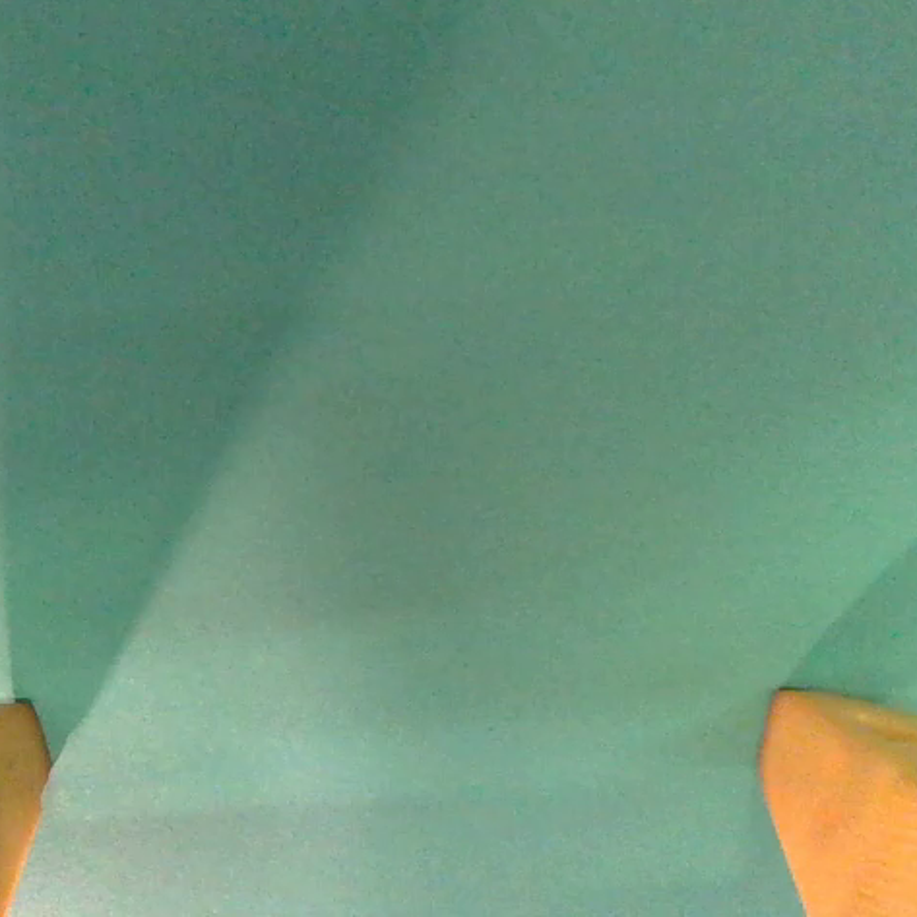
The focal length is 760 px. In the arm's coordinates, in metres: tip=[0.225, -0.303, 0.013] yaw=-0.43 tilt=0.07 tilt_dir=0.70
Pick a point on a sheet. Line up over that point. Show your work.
Sheet: pixel (396, 375)
Going straight down, the gripper lands at: (396, 738)
Error right in the picture ~ 0.001 m
Error up in the picture ~ 0.047 m
Picture right, in the arm's axes = (cos(yaw), sin(yaw)) = (cos(-0.43), sin(-0.43)) = (0.909, -0.417)
Picture up, in the arm's axes = (-sin(yaw), cos(yaw)) = (0.417, 0.909)
Move = error right * picture right + error up * picture up = 0.001 * (0.909, -0.417) + 0.047 * (0.417, 0.909) = (0.021, 0.042) m
Target = tip + move = (0.225, -0.303) + (0.021, 0.042) = (0.246, -0.261) m
Length of the move = sqrt(0.021**2 + 0.042**2) = 0.047 m
Lined up before the move (within 0.02 m)? 0.047 >= 0.02, so no
